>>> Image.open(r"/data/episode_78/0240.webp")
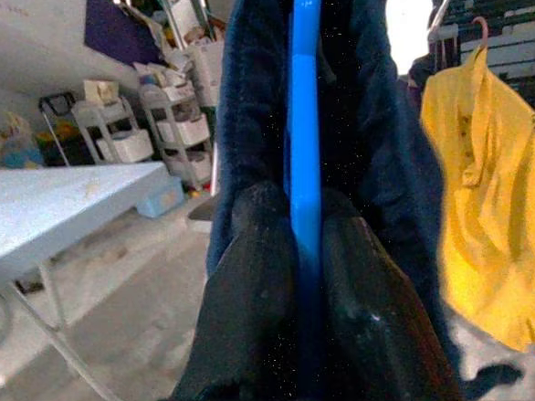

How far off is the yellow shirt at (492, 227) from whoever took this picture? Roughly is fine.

0.74 m

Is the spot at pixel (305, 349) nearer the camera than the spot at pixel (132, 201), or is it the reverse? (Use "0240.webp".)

the spot at pixel (305, 349)

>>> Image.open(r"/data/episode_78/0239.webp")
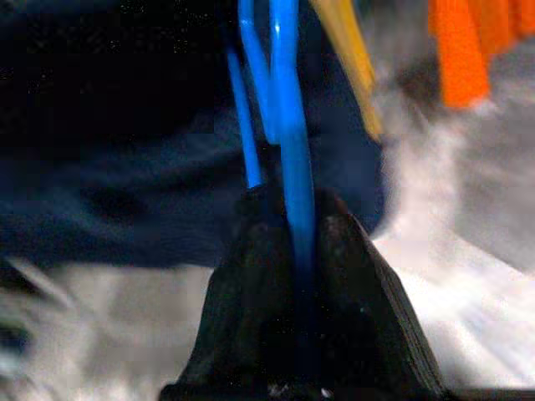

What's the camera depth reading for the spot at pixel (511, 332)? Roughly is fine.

0.67 m

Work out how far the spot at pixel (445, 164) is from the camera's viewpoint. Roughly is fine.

0.95 m

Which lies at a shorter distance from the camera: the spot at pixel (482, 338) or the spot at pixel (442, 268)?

the spot at pixel (482, 338)

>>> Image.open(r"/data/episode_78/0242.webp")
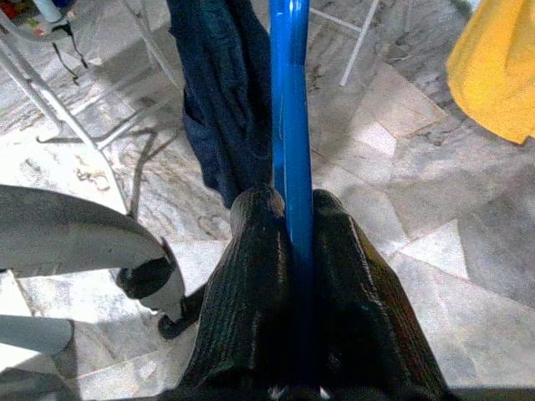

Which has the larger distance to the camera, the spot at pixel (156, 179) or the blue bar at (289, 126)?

the spot at pixel (156, 179)

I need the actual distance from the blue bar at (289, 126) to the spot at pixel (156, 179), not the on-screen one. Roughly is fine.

1.09 m

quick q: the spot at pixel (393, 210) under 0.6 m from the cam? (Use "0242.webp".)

no

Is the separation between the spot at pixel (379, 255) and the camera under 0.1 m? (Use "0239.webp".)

yes

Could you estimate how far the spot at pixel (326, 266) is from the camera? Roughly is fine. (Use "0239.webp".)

0.07 m

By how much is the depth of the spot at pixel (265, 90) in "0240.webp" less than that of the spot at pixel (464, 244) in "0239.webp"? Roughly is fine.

0.70 m

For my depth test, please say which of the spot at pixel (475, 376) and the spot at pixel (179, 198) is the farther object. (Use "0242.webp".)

the spot at pixel (179, 198)

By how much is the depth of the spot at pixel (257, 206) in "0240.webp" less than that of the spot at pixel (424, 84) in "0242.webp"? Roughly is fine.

1.06 m

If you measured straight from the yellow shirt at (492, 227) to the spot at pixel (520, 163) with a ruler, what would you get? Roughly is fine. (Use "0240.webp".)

0.14 m

